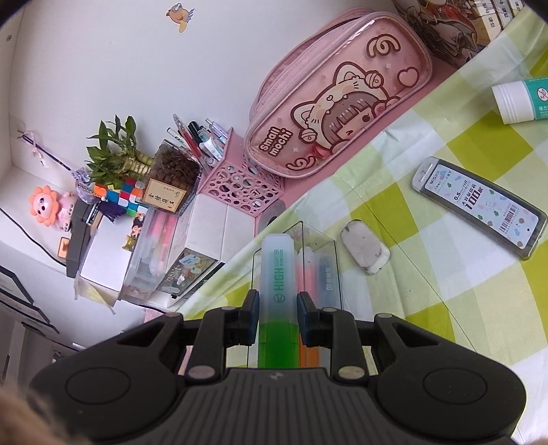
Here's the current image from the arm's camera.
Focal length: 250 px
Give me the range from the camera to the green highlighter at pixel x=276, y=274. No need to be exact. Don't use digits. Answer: Fifteen centimetres
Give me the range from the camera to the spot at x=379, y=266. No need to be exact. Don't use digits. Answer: Eighteen centimetres
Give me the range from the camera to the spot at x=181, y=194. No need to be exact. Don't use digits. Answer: Thirty-four centimetres
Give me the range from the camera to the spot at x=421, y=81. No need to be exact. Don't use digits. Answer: Nineteen centimetres
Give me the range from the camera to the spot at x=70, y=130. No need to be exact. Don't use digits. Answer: Twenty-nine centimetres
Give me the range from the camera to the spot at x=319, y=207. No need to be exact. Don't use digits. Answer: Twenty-six centimetres
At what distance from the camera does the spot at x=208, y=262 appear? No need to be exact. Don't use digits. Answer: Thirty-two centimetres
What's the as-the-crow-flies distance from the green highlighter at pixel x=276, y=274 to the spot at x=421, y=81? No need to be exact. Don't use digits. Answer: Twenty-four centimetres
